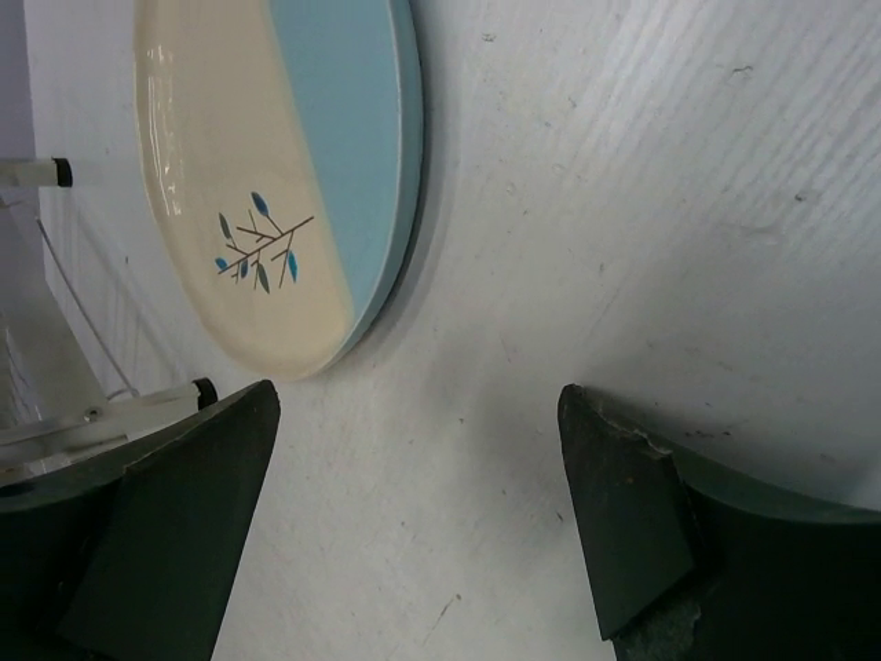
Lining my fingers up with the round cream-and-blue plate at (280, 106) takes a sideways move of 6 cm left.
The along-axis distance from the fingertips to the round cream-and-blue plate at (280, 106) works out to 12 cm.
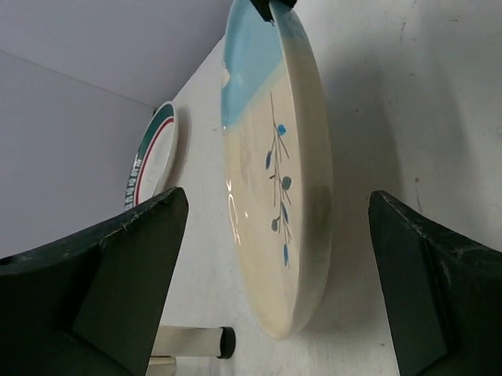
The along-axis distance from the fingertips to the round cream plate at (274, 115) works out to 6 cm.
